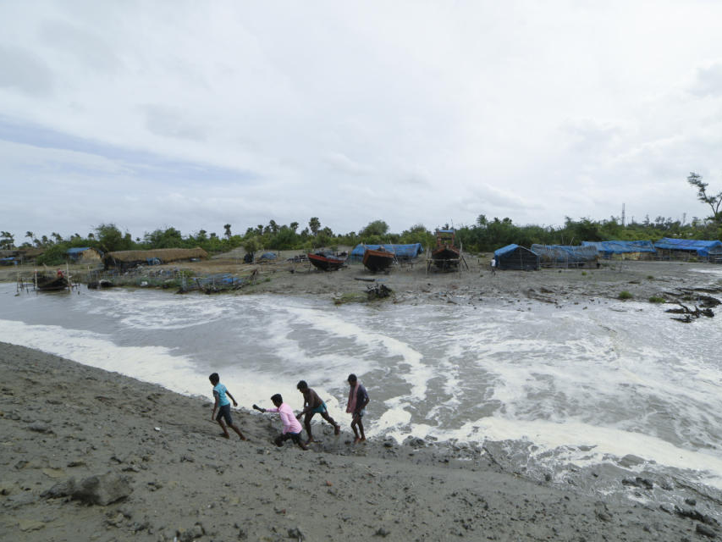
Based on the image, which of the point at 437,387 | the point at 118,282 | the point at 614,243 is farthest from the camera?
the point at 614,243

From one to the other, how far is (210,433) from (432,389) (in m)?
5.00

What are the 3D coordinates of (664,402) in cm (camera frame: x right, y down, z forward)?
(666, 289, 739)

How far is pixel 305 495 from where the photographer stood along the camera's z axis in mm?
3787

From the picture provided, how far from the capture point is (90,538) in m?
2.67

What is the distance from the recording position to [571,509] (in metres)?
3.95

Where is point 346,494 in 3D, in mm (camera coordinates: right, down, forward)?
(-150, 2489, 3932)

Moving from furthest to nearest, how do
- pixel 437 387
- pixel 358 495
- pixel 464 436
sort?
pixel 437 387 > pixel 464 436 > pixel 358 495

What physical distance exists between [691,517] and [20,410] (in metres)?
8.83

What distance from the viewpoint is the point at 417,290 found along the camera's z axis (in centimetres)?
2294

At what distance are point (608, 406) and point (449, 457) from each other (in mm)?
4288

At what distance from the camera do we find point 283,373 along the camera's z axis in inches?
402

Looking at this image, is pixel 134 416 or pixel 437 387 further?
pixel 437 387

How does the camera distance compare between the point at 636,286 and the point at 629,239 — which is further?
the point at 629,239

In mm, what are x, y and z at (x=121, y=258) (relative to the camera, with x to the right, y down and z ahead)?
(-27513, -1374, 42255)

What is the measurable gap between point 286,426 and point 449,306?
46.2ft

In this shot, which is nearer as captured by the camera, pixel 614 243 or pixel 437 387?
pixel 437 387

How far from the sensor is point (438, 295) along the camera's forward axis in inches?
823

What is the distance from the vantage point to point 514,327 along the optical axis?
13.9 metres

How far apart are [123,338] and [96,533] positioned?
14303 mm

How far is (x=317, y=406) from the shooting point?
19.4ft

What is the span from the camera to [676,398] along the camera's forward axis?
7575mm

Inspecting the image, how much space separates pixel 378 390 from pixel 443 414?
1837 millimetres
